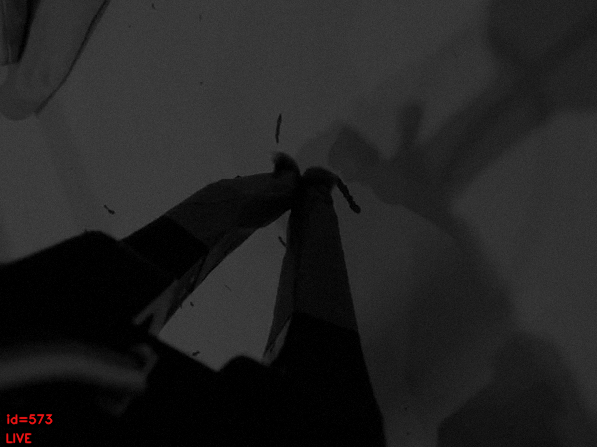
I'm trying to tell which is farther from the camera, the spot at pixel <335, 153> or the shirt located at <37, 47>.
the shirt located at <37, 47>

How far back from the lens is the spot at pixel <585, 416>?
~5.9 in

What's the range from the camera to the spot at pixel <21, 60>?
~12.6 in

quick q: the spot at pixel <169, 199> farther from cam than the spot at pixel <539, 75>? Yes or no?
yes

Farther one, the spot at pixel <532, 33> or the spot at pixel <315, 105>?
the spot at pixel <315, 105>

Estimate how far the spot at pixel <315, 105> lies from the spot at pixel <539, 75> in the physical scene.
~3.2 in

